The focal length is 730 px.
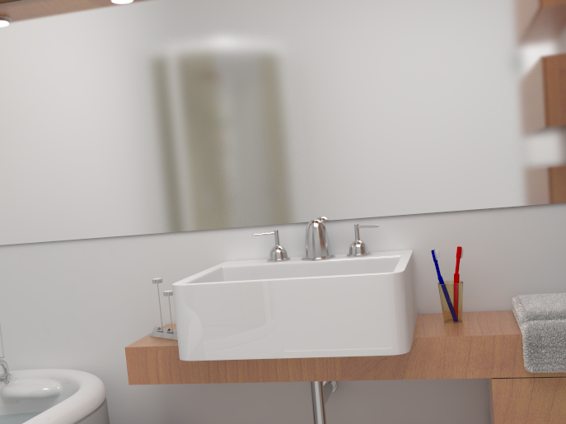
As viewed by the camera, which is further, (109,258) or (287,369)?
(109,258)

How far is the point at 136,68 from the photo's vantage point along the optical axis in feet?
8.52

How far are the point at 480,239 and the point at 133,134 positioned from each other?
4.11 ft

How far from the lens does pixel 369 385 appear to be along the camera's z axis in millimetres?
2486

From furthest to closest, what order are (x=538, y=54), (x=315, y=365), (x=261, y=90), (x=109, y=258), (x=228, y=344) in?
(x=109, y=258)
(x=261, y=90)
(x=538, y=54)
(x=315, y=365)
(x=228, y=344)

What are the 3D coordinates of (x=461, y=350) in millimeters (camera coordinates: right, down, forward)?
(505, 391, 2059)

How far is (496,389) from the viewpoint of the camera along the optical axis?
2045 mm

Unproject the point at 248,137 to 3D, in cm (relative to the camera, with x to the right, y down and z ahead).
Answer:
(-12, -25, 252)

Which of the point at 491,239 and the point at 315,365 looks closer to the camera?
the point at 315,365

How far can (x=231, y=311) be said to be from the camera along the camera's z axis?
2.01 metres

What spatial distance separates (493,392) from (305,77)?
1164mm

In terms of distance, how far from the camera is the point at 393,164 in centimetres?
242

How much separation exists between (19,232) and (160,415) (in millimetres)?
870

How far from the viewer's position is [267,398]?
101 inches

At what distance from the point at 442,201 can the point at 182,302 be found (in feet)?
3.02

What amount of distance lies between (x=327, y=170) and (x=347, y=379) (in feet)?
2.35

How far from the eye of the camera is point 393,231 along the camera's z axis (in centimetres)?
244

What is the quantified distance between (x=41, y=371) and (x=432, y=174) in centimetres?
157

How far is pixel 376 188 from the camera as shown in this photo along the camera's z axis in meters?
2.43

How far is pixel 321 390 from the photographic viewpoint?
2.27 meters

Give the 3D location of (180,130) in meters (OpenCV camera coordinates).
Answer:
(-0.36, -0.29, 2.57)

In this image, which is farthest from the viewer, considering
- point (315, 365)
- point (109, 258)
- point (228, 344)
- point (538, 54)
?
point (109, 258)
